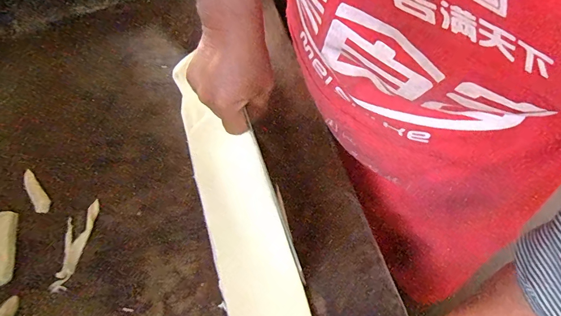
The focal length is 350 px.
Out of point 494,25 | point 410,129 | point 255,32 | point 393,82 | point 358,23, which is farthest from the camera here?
point 255,32

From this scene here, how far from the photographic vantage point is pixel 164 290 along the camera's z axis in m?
0.361

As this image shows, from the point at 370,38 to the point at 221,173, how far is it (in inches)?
9.15

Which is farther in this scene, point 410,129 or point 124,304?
point 124,304

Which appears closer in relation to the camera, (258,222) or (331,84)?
(331,84)

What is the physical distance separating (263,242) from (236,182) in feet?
0.240

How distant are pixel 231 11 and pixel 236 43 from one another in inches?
1.10

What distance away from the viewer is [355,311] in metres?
0.334

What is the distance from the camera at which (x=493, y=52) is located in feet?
0.552

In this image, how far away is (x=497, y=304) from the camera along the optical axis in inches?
9.49

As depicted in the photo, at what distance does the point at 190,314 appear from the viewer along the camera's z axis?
1.146ft

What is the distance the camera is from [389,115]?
293 mm

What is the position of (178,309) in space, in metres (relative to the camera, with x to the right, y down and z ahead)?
(-0.101, 0.151, 0.352)

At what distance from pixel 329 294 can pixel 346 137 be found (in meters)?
0.162

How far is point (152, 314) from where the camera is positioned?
1.152ft

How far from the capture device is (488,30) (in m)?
0.160

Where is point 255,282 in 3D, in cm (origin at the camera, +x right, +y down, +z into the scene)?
(-2.4, 12.1, 34.5)

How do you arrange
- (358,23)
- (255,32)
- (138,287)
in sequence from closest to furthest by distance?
(358,23)
(255,32)
(138,287)

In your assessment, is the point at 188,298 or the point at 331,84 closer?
the point at 331,84

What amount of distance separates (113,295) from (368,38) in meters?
0.340

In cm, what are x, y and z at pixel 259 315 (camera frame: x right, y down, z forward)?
(-1.9, 14.8, 33.4)

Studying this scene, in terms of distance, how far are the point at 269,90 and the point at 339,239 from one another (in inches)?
6.65

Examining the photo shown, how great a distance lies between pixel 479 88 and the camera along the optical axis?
20.0 centimetres
